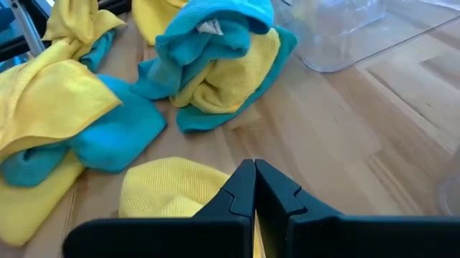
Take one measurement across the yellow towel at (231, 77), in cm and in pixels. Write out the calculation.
True size ≈ 12.6 cm
Endpoints: (198, 108), (278, 36)
Size in the image = √((278 - 198)² + (108 - 36)²) = 108 px
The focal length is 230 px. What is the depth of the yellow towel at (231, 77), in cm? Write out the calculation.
Distance = focal length × true size / size in the image = 230 × 12.6 / 108 = 26.8 cm
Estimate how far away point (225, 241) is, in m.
0.035
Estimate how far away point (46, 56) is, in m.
0.301
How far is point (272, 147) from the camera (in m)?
0.231
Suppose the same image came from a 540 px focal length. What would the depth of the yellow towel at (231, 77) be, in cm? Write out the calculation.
Distance = focal length × true size / size in the image = 540 × 12.6 / 108 = 63.0 cm
